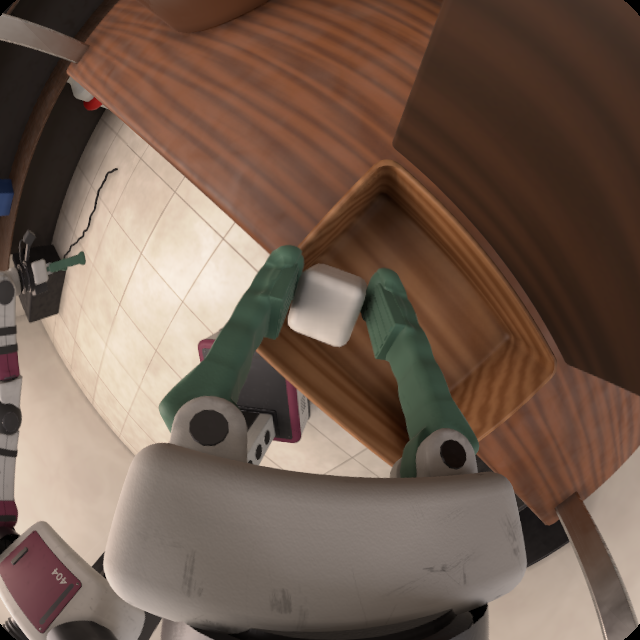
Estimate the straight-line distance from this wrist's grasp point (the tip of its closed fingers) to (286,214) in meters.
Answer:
0.12

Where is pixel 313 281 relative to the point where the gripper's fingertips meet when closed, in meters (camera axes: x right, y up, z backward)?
(-0.010, -0.001, 0.014)

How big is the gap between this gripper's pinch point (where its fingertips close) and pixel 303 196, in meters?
0.12

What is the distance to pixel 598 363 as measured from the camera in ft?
0.29

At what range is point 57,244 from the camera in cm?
131.2

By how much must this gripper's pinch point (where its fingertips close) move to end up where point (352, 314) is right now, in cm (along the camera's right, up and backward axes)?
(0.8, -1.7, 1.2)

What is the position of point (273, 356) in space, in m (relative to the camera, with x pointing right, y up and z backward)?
(-0.030, -0.023, -0.169)

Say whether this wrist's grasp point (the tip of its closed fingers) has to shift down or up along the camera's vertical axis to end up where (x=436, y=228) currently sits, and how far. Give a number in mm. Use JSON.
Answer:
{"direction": "up", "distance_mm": 42}

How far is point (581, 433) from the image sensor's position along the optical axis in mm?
207

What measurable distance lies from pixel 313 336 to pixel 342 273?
0.04 meters

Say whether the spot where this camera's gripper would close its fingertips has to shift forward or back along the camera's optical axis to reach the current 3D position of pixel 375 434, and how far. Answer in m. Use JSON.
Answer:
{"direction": "forward", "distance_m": 0.050}

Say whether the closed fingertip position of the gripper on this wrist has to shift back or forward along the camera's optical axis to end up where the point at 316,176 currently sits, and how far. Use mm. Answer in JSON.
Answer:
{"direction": "forward", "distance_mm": 69}

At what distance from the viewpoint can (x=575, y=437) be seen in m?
0.21

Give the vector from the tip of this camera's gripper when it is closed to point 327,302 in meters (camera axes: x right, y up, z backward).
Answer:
(-0.003, -0.011, 0.012)

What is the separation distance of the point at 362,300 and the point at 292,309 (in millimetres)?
34

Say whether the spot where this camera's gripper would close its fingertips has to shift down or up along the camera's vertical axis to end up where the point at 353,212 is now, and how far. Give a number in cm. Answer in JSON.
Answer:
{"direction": "up", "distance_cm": 5.5}

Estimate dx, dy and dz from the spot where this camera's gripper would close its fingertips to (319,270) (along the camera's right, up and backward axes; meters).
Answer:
(-0.007, 0.005, 0.008)

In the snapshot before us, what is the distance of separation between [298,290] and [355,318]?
30 mm

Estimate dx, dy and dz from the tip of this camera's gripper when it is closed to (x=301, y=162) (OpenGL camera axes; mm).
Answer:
(-23, 117, -68)

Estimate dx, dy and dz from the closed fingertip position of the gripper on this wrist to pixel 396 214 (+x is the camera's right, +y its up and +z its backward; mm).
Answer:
(55, 66, -62)
